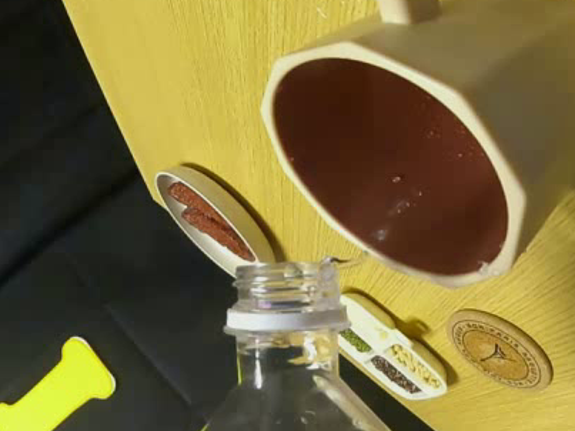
distance from camera to the spot at column 521, row 133:
7.5 cm
depth reading for the spot at column 12, row 147:
88.7 cm
the spot at column 59, row 110 observed depth:
92.5 cm
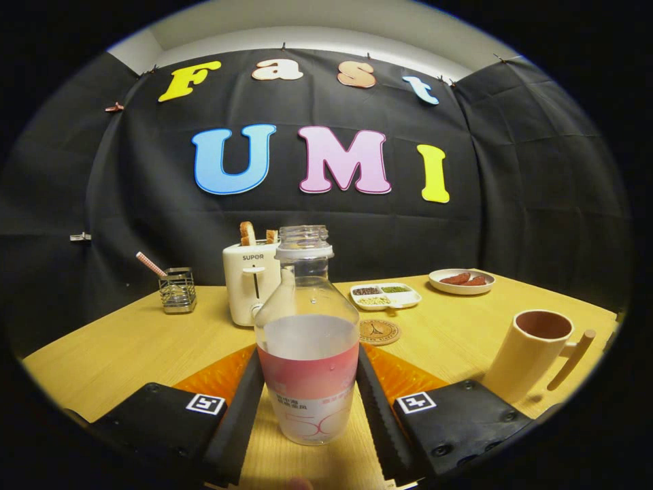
distance from camera to the black cloth booth wall located at column 145, row 205:
58.8 cm
depth reading for the spot at column 392, row 321:
38.1 cm
the spot at column 342, row 333 observed depth:
10.5 cm
